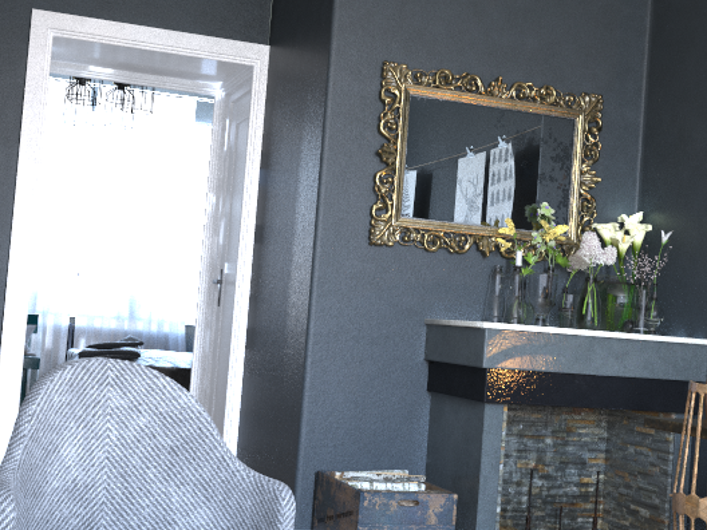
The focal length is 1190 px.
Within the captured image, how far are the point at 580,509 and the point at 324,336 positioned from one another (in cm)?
139

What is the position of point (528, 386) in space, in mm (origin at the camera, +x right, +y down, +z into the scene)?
(665, 461, 4494)

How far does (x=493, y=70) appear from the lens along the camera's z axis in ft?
16.8

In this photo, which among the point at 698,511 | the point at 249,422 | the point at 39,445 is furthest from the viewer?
the point at 249,422

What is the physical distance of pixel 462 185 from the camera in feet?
16.5

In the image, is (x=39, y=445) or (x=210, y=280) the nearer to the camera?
(x=39, y=445)

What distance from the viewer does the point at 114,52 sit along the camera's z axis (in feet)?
20.4

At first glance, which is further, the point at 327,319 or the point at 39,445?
the point at 327,319

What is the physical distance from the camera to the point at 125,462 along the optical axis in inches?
105

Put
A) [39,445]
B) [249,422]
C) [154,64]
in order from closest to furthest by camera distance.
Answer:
[39,445]
[249,422]
[154,64]

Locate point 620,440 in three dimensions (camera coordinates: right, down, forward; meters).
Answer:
(1.16, 0.76, 5.09)

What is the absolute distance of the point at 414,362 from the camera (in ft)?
16.3

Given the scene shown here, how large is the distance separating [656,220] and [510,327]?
1123 mm

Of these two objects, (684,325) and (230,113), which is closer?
(684,325)

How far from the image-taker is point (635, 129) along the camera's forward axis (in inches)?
210

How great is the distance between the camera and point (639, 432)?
4.95 meters

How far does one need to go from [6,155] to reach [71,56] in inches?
40.0

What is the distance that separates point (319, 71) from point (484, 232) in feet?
3.20

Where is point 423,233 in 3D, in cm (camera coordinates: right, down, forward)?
(30, -13, 497)

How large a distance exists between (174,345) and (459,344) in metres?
5.99

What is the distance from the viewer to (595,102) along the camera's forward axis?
5.23 metres

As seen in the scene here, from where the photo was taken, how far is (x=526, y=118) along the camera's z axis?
203 inches

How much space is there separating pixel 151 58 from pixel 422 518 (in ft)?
10.1
